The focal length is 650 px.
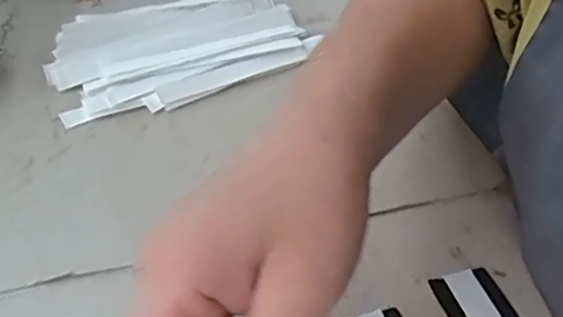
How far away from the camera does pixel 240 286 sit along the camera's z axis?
0.198 meters

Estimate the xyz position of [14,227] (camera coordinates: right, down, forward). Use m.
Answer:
(-0.142, 0.036, 0.355)

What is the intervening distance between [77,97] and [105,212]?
113 millimetres

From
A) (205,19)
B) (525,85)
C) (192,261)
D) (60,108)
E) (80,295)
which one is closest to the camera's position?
(192,261)

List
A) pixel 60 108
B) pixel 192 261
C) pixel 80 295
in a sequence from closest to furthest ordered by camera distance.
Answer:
pixel 192 261 < pixel 80 295 < pixel 60 108

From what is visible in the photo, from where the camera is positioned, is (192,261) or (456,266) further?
(456,266)

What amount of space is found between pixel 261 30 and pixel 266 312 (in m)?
0.319

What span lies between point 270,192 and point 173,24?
30.3 centimetres

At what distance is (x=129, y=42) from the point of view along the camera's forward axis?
0.460 meters

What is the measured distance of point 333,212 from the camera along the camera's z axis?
208 mm

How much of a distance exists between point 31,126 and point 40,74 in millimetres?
54

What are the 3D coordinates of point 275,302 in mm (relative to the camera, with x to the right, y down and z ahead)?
(-2, 42, 196)

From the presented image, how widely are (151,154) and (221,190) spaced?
0.670 feet

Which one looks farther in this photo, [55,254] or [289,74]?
[289,74]

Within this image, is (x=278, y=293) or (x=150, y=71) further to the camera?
(x=150, y=71)

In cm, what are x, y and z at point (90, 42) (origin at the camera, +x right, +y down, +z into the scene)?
(-13.3, -8.1, 45.4)

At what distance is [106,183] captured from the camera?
37.6 cm

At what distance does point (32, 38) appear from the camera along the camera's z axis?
0.497 m

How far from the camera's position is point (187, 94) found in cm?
43.5

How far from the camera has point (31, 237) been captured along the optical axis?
0.347m

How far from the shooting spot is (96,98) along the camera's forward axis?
0.430 m

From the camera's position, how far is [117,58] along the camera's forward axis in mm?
451
